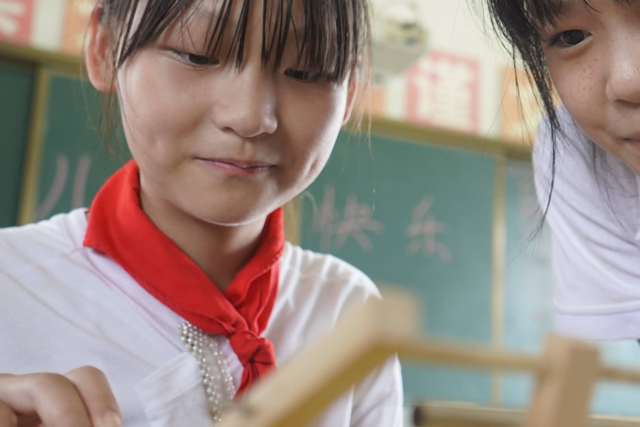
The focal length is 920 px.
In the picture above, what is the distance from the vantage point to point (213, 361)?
1135 millimetres

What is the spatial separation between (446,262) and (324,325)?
2.44m

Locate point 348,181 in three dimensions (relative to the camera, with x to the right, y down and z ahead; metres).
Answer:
(0.11, -0.13, 3.52)

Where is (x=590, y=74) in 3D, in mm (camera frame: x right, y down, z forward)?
(265, -137, 872)

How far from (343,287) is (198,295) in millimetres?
279

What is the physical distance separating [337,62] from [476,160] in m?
2.78

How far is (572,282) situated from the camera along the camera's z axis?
3.77 feet

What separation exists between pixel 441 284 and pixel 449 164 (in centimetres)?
49

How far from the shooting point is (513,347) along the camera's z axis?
156 inches

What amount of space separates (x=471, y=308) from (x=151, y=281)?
2694 millimetres

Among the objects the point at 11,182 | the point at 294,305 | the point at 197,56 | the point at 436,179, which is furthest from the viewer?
the point at 436,179

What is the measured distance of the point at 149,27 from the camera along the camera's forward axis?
1059mm

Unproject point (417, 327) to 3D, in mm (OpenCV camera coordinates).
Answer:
(32, 37, 297)

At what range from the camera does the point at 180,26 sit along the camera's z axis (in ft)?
3.40

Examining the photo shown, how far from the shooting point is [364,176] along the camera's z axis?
3504mm

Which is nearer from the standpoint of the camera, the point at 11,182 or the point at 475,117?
the point at 11,182

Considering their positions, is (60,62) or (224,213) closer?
(224,213)

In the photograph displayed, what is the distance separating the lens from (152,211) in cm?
120

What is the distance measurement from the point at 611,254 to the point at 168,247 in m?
0.55

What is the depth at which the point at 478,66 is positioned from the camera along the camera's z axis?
13.6ft

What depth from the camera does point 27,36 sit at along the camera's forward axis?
328 centimetres

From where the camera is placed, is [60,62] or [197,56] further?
[60,62]

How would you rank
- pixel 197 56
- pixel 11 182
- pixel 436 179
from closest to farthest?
pixel 197 56 → pixel 11 182 → pixel 436 179
